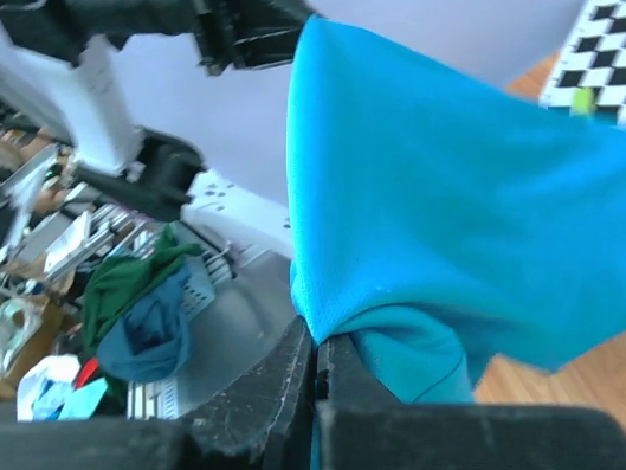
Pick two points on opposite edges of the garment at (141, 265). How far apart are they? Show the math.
True span: about 23.8 cm
Edges: (82, 320), (174, 236)
Span in the image = sqrt((174 - 82)^2 + (320 - 236)^2) = 125 px
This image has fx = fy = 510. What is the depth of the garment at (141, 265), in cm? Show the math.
Depth = focal length * true span / span in the image = 510 * 23.8 / 125 = 97.1 cm
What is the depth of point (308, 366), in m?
0.106
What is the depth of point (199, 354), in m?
0.953
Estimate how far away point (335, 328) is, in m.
0.129
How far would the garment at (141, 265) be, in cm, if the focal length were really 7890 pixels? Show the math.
Depth = focal length * true span / span in the image = 7890 * 23.8 / 125 = 1502.3 cm
